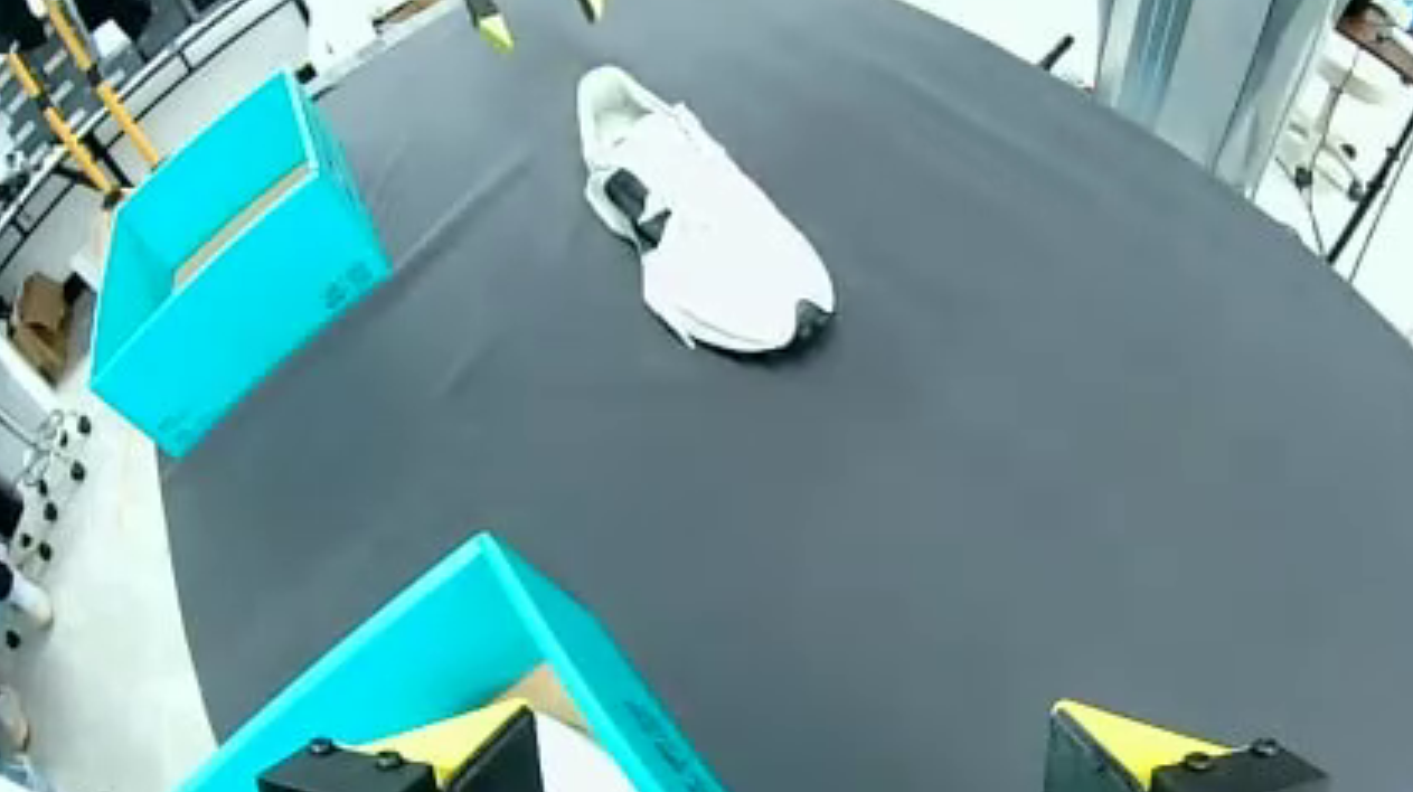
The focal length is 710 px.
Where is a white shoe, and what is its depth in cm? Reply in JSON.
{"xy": [729, 276], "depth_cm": 45.5}
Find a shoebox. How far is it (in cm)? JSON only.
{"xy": [246, 243], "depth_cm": 44.0}
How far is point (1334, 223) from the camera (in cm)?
150.1
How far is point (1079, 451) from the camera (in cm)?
43.9
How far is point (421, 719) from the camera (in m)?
0.342
